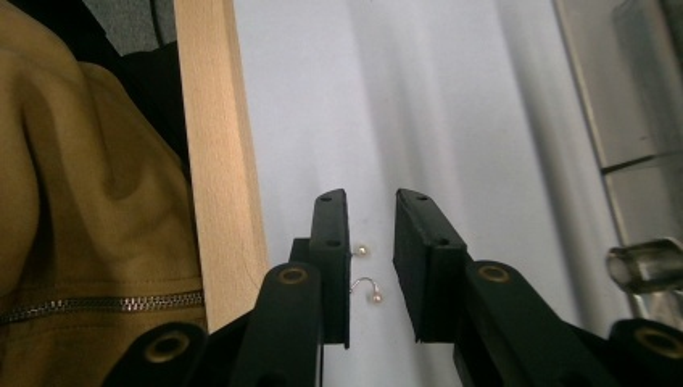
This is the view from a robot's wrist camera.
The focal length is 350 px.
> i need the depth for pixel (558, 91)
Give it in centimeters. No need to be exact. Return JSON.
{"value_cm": 17}
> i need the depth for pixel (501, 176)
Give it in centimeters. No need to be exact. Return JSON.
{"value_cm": 16}
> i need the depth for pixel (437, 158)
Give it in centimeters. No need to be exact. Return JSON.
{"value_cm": 16}
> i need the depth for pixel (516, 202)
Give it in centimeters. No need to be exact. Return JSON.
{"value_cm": 16}
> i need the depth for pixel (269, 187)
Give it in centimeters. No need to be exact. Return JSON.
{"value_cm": 16}
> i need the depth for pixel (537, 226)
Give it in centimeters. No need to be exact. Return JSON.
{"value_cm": 16}
